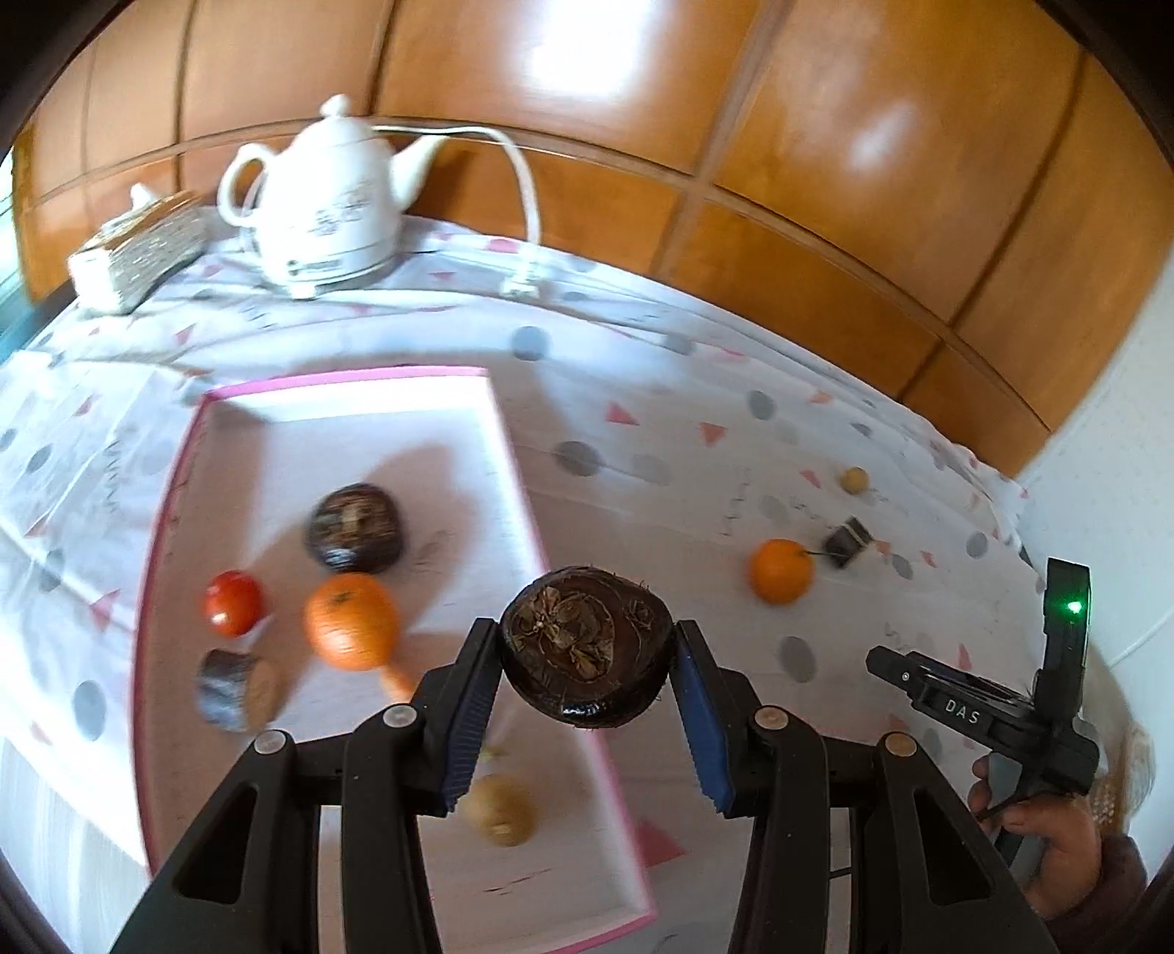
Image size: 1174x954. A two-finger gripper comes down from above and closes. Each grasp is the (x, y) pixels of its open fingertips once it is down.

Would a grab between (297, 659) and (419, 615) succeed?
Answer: Yes

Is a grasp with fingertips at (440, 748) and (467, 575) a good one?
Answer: No

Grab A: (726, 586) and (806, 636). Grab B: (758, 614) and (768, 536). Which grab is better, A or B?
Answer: B

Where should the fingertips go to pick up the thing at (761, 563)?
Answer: [[735, 552], [812, 600]]

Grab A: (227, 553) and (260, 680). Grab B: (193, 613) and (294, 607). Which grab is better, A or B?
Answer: B

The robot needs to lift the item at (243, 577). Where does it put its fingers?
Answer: [[204, 648], [281, 578]]

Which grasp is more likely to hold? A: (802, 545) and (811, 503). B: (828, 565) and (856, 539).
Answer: B

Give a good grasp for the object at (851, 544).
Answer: [[806, 534], [872, 563]]

